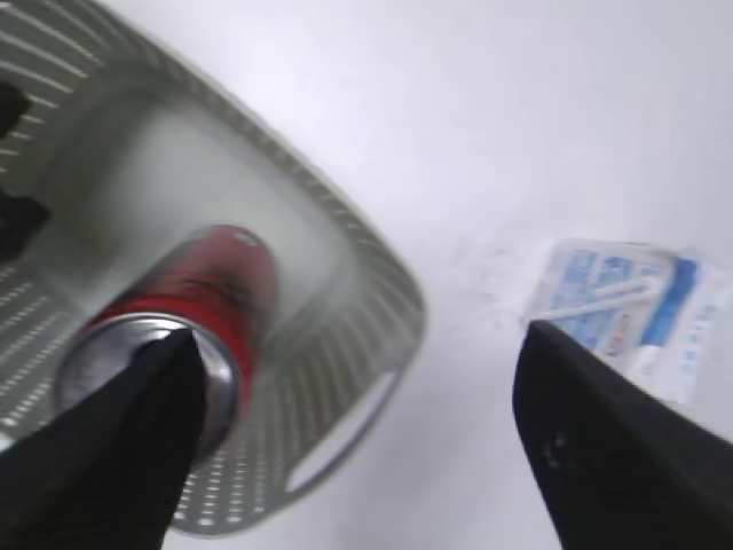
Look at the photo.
The additional distance from the camera to the surface at 312,502, beyond the white-and-blue carton at 624,311, is 7.5 centimetres.
distance from the white-and-blue carton at 624,311 to the surface at 552,182 is roughly 10.2 centimetres
Between the surface at 639,309 and the surface at 558,96, the one that comes first in depth is the surface at 639,309.
